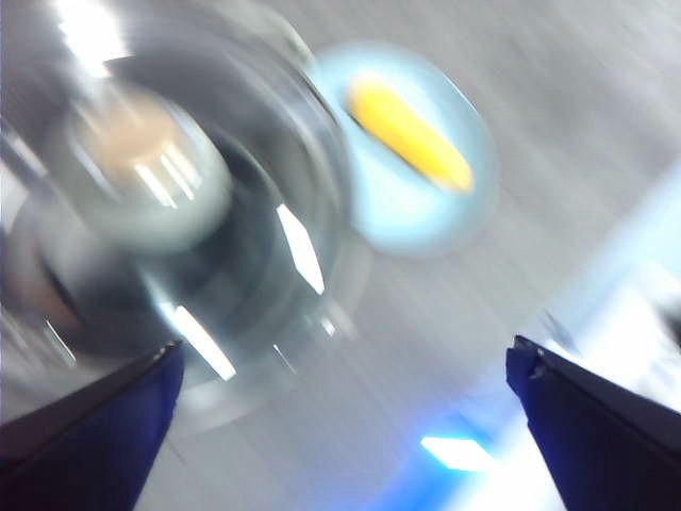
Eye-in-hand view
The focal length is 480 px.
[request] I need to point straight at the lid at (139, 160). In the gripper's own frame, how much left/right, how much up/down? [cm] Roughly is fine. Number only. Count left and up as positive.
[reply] +9, +4
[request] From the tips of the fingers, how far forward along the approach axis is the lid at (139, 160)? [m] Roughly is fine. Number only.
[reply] 0.10
